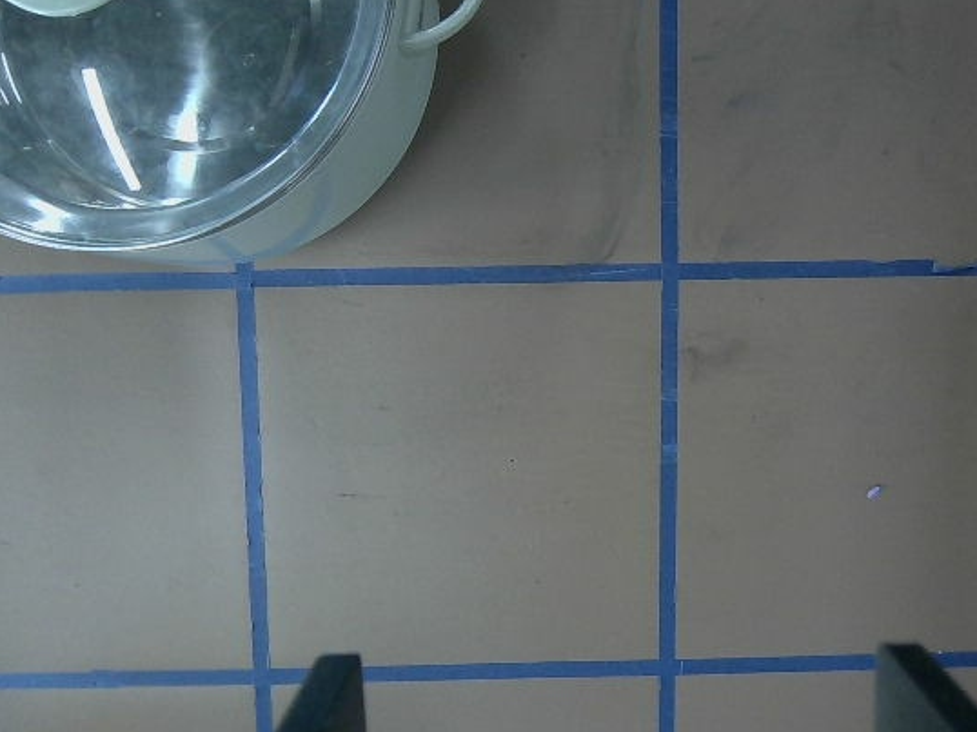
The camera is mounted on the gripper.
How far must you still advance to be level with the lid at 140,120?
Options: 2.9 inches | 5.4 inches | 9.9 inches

9.9 inches

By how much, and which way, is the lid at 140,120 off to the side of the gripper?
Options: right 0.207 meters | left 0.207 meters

left 0.207 meters

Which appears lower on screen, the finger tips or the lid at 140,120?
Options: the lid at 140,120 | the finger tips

the finger tips

